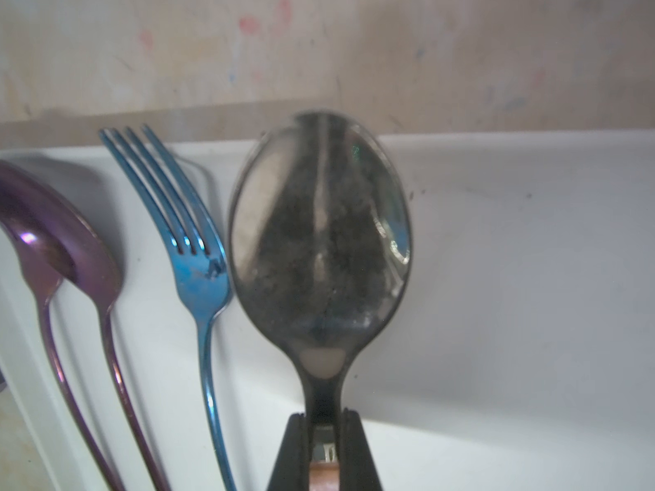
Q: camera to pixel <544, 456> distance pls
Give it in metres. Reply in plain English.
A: Pixel <544, 456> sits 0.082m from the camera.
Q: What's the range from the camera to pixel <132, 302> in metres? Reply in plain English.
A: The estimated depth of pixel <132, 302> from the camera is 0.108m.
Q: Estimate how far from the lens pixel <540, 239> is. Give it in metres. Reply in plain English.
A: The scene depth at pixel <540, 239> is 0.067m.
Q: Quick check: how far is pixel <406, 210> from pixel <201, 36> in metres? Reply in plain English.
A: The 3D distance between pixel <406, 210> and pixel <201, 36> comes to 0.072m.
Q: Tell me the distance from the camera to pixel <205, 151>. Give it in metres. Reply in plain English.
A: The depth of pixel <205, 151> is 0.084m.
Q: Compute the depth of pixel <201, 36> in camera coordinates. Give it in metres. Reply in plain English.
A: Along the camera's viewing axis, pixel <201, 36> is 0.078m out.
